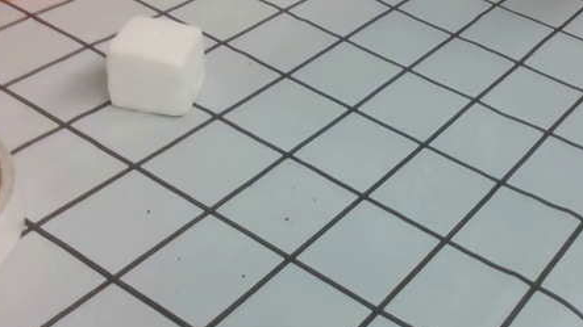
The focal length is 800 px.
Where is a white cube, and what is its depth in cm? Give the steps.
Location: (155, 65)
Endpoints: (105, 57), (204, 73)
Size in the image = √((204 - 105)² + (73 - 57)²) = 100 px
Real size ≈ 4.5 cm
Depth = focal length × real size / size in the image = 800 × 4.5 / 100 = 36.0 cm
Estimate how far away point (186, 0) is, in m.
0.448
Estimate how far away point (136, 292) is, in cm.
28.5
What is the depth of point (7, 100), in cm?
36.0
